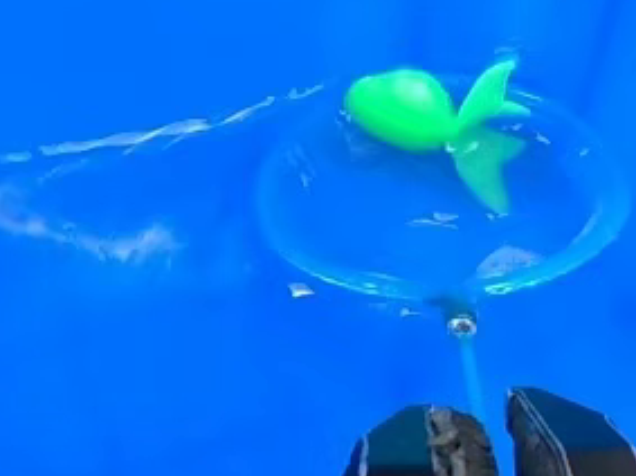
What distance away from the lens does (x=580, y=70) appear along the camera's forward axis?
8.17 inches

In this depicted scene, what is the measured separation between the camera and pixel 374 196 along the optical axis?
0.196 m

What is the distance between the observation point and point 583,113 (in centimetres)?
20.8

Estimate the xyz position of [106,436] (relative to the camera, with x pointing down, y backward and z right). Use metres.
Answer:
(0.037, -0.168, -0.039)

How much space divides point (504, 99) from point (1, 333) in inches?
4.74

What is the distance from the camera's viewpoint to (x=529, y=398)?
3.32 inches

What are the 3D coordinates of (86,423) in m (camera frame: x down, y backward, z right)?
(0.035, -0.170, -0.044)

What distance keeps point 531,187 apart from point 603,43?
0.127 ft

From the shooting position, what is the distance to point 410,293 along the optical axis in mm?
171

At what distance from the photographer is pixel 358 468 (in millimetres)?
74

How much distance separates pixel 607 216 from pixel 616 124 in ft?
0.084

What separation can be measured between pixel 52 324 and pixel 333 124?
7.7cm

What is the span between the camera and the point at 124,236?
19.9 centimetres

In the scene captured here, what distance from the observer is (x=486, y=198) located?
0.629 ft

